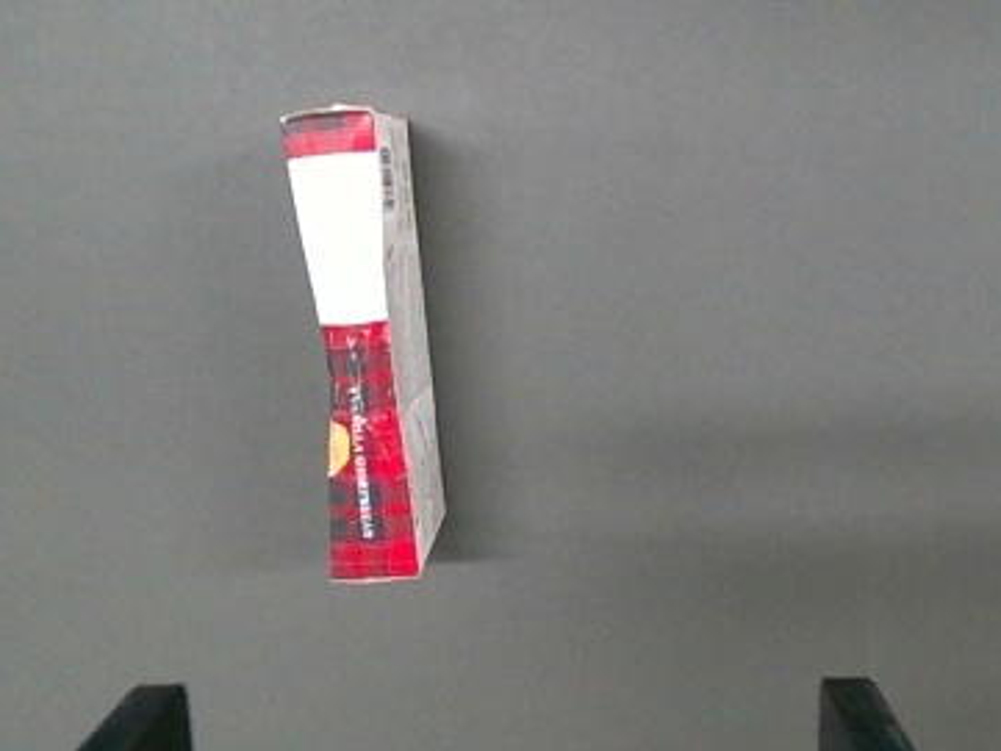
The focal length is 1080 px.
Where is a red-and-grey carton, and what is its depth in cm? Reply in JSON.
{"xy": [367, 347], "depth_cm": 46.8}
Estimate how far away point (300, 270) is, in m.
0.539
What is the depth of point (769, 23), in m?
0.506
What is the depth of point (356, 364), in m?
0.471
